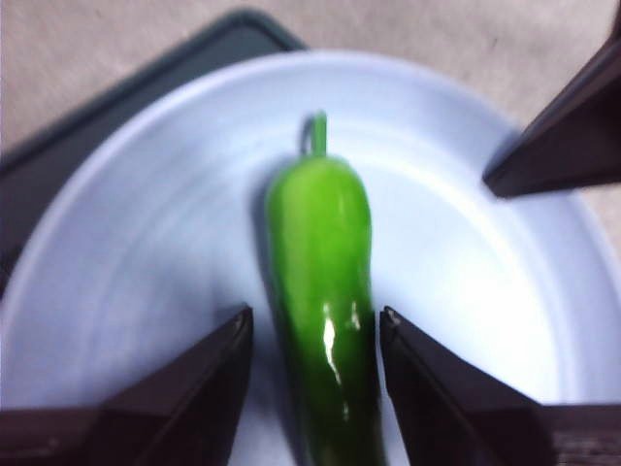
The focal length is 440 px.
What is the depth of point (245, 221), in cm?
15.6
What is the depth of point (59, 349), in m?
0.123
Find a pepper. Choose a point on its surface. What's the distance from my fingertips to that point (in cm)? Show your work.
Where the fingertips would meet: at (317, 322), depth ~ 13.3 cm
Pepper: at (320, 252), depth ~ 12.3 cm
Forward = object depth - fingertip depth = 12.3 - 13.3 = -1.0 cm
Right of the fingertips ~ 0.1 cm
Down from the fingertips ~ -2.1 cm
Distance = sqrt(forward**2 + right**2 + down**2) = sqrt((-1.0)**2 + 0.1**2 + (-2.1)**2) = 2.3 cm
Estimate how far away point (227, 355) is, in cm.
10.3
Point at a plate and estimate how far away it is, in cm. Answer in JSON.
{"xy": [466, 273], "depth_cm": 17.8}
